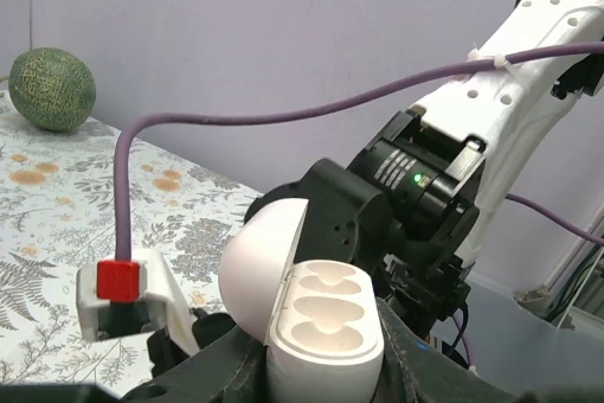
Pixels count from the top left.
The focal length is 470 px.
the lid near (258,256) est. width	14 mm
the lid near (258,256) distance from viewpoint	96 mm
